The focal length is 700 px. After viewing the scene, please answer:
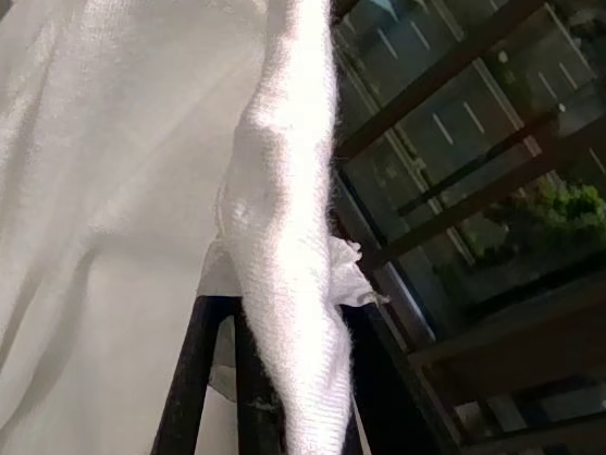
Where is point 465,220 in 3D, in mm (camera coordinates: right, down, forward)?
(175, -6, 804)

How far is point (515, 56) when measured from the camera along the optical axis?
2.372 feet

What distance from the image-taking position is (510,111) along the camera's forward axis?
2.437 feet

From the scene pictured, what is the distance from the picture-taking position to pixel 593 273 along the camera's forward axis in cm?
71.9

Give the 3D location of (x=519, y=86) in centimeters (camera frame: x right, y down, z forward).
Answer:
(20.9, -13.7, 73.0)

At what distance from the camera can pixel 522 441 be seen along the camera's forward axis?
2.630 feet

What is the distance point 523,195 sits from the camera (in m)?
0.756

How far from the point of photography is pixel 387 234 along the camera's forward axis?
2.881 feet

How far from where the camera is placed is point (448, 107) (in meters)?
0.781

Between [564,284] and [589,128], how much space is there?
15.8 cm

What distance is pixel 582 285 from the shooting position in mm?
722

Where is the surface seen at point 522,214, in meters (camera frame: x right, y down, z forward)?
(0.224, -0.011, 0.763)

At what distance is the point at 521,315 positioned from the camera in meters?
0.774
